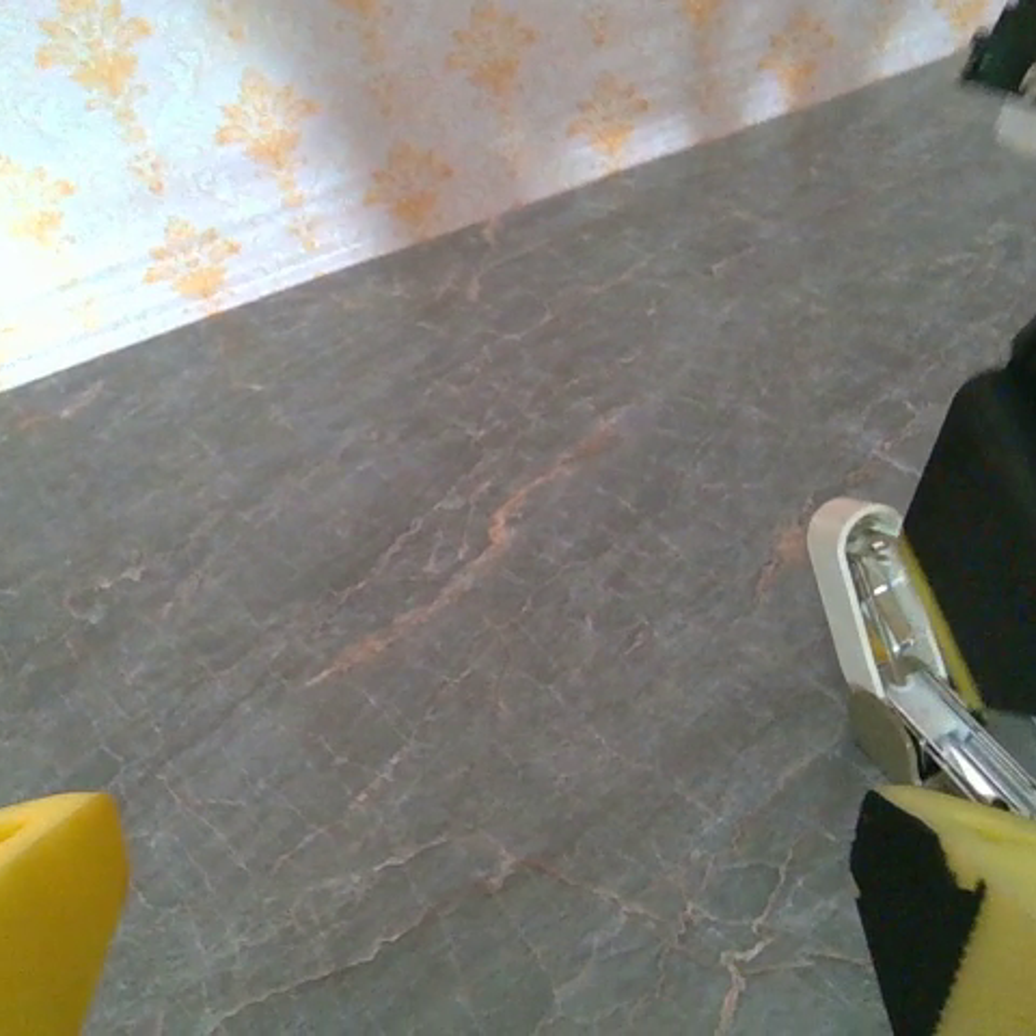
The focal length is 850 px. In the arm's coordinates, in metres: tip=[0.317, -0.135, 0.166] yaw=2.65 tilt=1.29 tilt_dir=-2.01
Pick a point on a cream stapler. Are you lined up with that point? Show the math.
Cream stapler: pixel (883, 637)
Spot straight below the gripper: below the image
Gap right in the image ≈ 0.093 m
Gap up in the image ≈ 0.108 m
Image right, in the arm's axes = (cos(yaw), sin(yaw)) = (cos(2.65), sin(2.65)) = (-0.882, 0.472)
Image up, in the arm's axes = (-sin(yaw), cos(yaw)) = (-0.472, -0.882)
Move = gap right × image right + gap up × image up = 0.093 × (-0.882, 0.472) + 0.108 × (-0.472, -0.882) = (-0.133, -0.051) m
Target = tip + move = (0.317, -0.135) + (-0.133, -0.051) = (0.184, -0.186) m
Distance to move = √((-0.133)² + (-0.051)²) = 0.142 m
Lined up (within 0.02 m)? 0.142 ≥ 0.02, so no
